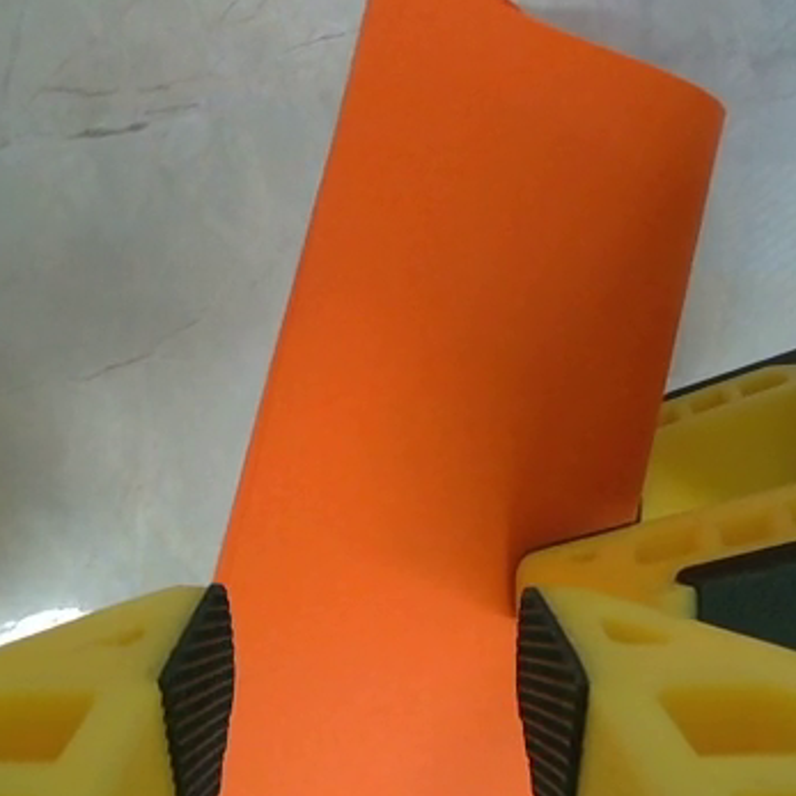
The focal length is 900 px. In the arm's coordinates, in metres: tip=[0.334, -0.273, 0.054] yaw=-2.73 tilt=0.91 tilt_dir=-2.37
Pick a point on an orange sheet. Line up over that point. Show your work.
Orange sheet: pixel (473, 359)
Where the gripper would land: (163, 540)
Offset right in the picture ≈ 0.061 m
Offset up in the picture ≈ 0.013 m
Picture right, in the arm's axes = (cos(yaw), sin(yaw)) = (cos(-2.73), sin(-2.73)) = (-0.916, -0.400)
Picture up, in the arm's axes = (-sin(yaw), cos(yaw)) = (0.400, -0.916)
Move = offset right * picture right + offset up * picture up = 0.061 * (-0.916, -0.400) + 0.013 * (0.400, -0.916) = (-0.051, -0.036) m
New position = tip + move = (0.334, -0.273) + (-0.051, -0.036) = (0.283, -0.309) m
Length of the move = sqrt((-0.051)^2 + (-0.036)^2) = 0.062 m
Lined up before the move (within 0.02 m)? 0.062 >= 0.02, so no
